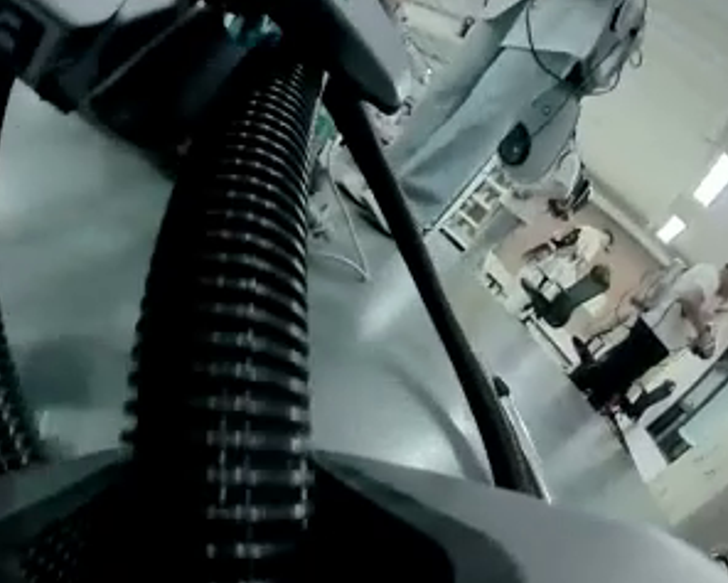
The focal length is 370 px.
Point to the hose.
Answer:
(232, 296)

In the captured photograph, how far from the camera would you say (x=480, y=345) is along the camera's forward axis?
2.988 ft

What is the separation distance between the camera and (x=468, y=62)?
1040 mm

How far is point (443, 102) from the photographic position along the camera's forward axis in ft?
3.554

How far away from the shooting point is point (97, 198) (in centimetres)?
28.2

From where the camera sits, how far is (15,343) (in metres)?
0.142

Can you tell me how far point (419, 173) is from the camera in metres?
1.146

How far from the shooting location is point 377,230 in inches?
42.47

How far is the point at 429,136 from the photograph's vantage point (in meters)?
1.114
